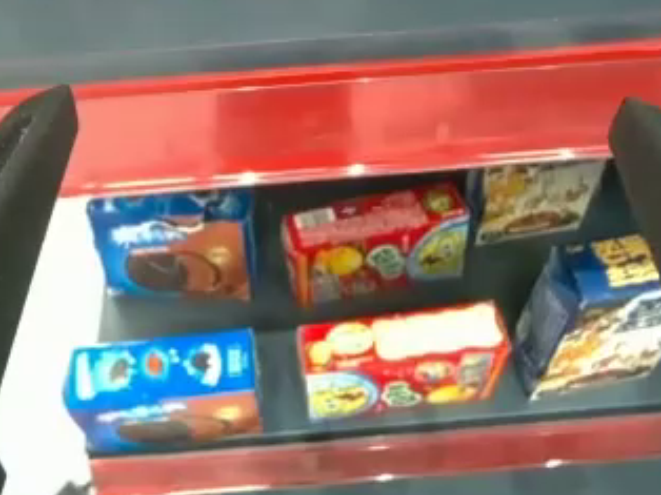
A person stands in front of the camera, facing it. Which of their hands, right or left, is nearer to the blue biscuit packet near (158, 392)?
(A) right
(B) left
A

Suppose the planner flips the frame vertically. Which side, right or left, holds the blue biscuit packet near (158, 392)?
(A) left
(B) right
A

